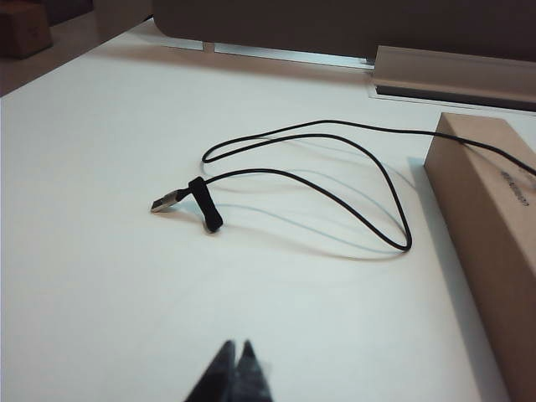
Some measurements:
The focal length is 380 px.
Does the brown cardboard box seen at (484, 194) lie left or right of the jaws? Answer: right
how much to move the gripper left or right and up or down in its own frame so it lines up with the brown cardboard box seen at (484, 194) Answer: right by 16.6 cm; down by 5.6 cm
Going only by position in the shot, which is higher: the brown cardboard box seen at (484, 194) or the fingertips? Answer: the brown cardboard box seen at (484, 194)
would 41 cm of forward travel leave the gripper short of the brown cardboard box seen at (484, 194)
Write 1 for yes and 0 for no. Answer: 0
